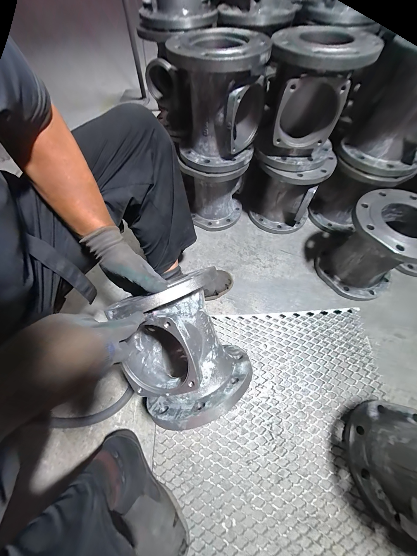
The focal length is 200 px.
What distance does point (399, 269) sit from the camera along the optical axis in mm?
717

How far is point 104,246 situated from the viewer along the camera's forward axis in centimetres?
33.5

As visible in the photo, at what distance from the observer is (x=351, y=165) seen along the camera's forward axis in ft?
2.115

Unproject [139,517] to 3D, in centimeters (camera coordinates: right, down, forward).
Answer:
(-13.6, 46.9, 39.3)

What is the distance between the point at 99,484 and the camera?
35.9cm

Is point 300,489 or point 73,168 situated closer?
point 73,168

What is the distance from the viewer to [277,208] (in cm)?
78.1

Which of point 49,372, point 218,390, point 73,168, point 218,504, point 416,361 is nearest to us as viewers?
point 49,372

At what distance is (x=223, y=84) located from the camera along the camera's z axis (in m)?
0.479

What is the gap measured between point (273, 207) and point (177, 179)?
0.470 m

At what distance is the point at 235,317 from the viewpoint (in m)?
0.647

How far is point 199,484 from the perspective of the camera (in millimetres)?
462

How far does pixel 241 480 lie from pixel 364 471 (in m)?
0.278

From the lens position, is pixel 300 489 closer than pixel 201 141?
Yes

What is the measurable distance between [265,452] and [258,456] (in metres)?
0.020

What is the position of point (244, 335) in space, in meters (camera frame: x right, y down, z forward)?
(0.112, 0.178, 0.623)

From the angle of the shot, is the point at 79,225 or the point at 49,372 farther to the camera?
the point at 79,225

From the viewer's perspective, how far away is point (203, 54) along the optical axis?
16.42 inches

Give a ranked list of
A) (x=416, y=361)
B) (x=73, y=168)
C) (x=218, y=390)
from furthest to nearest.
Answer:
(x=416, y=361) > (x=218, y=390) > (x=73, y=168)

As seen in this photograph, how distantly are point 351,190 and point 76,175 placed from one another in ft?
2.665

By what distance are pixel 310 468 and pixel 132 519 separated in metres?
0.397

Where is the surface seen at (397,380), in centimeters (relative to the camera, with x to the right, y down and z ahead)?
(52.4, 28.5, 55.7)

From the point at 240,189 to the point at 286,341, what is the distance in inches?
24.28
